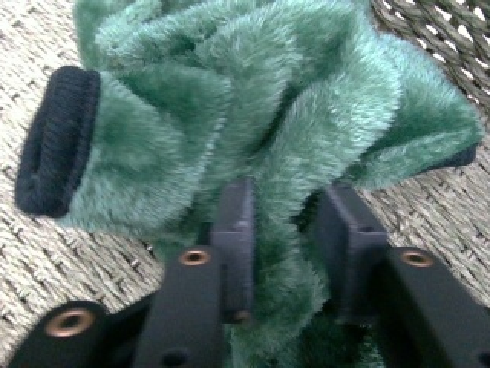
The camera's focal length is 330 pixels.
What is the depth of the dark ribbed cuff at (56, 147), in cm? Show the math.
Real span ≈ 4.2 cm
Opposite edges: (40, 214), (77, 68)
Span in the image = √((77 - 40)² + (214 - 68)²) = 151 px
Distance = focal length · real span / span in the image = 330 · 4.2 / 151 = 9.2 cm
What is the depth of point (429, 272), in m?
0.07
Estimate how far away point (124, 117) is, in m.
0.09
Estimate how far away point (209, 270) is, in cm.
6.7
